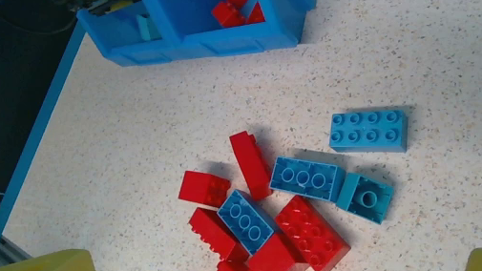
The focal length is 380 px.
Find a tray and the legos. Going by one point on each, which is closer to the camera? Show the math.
Tray: at (206, 48), depth ≈ 43.6 cm
Legos: at (310, 232), depth ≈ 31.3 cm
Depths: 31.3 < 43.6
Closer: legos
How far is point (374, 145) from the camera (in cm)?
31.2
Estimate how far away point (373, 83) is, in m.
0.353
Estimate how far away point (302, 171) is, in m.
0.338
